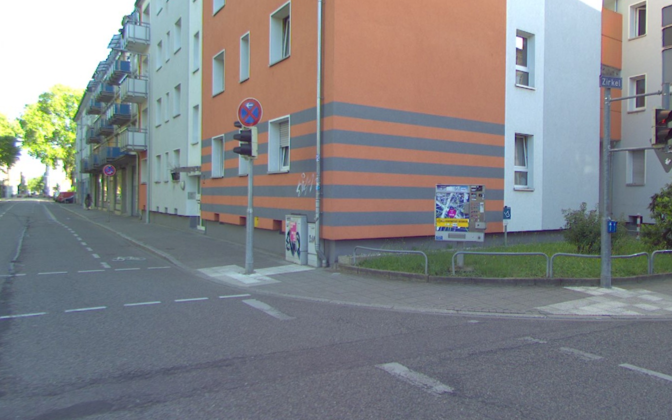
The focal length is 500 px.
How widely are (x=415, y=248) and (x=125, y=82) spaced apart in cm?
2156

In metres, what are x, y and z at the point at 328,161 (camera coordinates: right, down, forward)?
(-0.15, -1.00, 10.61)

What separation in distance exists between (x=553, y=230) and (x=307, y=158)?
799 cm

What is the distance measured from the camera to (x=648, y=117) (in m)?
18.2

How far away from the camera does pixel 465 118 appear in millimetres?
12264

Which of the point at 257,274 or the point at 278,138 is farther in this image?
the point at 278,138

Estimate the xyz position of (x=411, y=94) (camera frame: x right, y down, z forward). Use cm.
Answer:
(176, -259, 1140)

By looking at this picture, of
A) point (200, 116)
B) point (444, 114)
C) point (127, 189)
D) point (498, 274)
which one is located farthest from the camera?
point (127, 189)

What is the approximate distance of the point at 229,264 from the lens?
11482 millimetres

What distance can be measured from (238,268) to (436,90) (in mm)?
6106

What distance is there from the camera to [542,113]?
547 inches

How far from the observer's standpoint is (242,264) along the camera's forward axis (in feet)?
37.1

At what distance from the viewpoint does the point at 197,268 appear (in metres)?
11.1

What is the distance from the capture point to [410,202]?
453 inches

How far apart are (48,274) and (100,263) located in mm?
1639

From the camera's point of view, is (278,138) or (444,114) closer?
(444,114)

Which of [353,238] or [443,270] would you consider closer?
[443,270]

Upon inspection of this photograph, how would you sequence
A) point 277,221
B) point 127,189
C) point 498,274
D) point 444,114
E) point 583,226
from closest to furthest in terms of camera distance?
point 498,274
point 583,226
point 444,114
point 277,221
point 127,189

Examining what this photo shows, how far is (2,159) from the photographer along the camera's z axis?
80.1 meters

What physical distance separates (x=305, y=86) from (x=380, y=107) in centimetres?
186

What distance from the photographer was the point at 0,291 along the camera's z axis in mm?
8066

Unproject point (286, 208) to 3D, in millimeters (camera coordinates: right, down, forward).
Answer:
(-1221, -28, 12381)

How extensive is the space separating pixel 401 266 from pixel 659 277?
15.7ft
